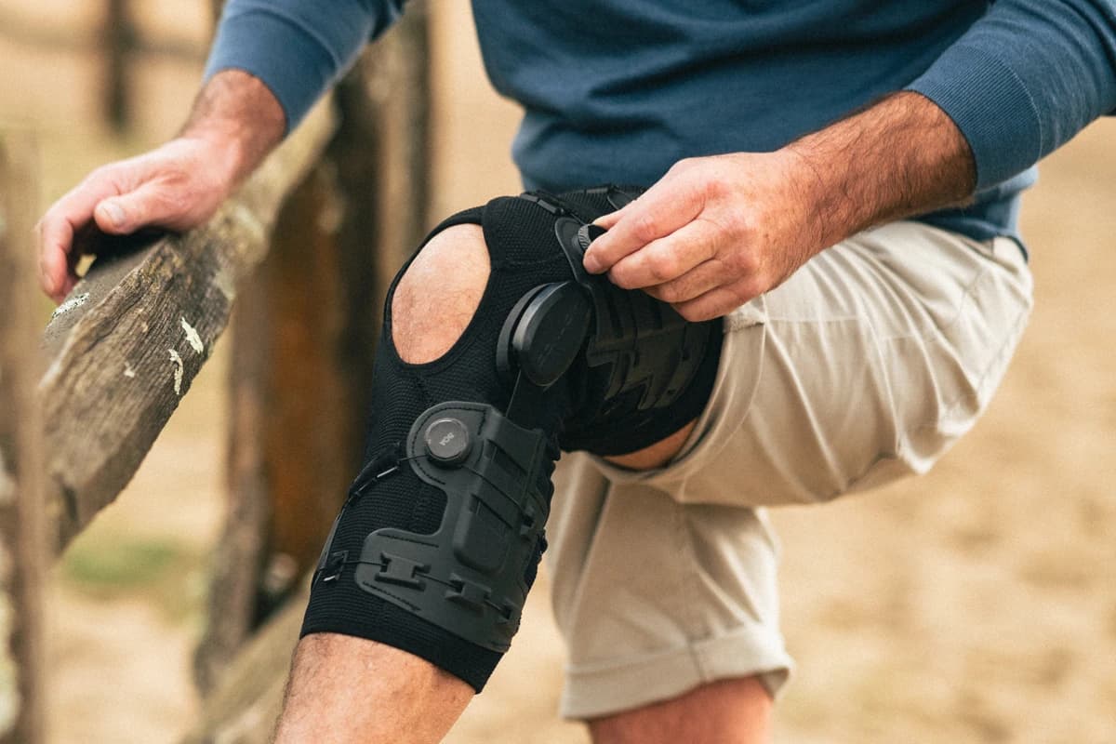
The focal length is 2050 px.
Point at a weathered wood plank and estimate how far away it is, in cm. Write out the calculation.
Pixel: (150, 336)
Opposite edges: (49, 520), (320, 108)
Size in pixels = √((320 - 49)² + (520 - 108)²) = 493 px
Real size ≈ 32.2 cm
Distance = focal length · real size / size in pixels = 2050 · 32.2 / 493 = 133.9 cm
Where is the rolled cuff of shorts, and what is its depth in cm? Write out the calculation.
Pixel: (675, 674)
Opposite edges: (562, 698), (785, 649)
Size in pixels = √((785 - 562)² + (698 - 649)²) = 228 px
Real size ≈ 18.2 cm
Distance = focal length · real size / size in pixels = 2050 · 18.2 / 228 = 163.6 cm
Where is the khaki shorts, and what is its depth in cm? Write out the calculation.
Pixel: (775, 443)
Opposite edges: (564, 714), (995, 239)
Size in pixels = √((995 - 564)² + (714 - 239)²) = 641 px
Real size ≈ 48.3 cm
Distance = focal length · real size / size in pixels = 2050 · 48.3 / 641 = 154.5 cm
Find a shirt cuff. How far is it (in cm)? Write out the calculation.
Pixel: (986, 111)
Opposite edges: (945, 51), (1026, 168)
Size in pixels = √((1026 - 945)² + (168 - 51)²) = 142 px
Real size ≈ 9.7 cm
Distance = focal length · real size / size in pixels = 2050 · 9.7 / 142 = 140.0 cm
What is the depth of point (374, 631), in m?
1.210
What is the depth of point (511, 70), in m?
1.653
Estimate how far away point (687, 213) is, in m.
1.304
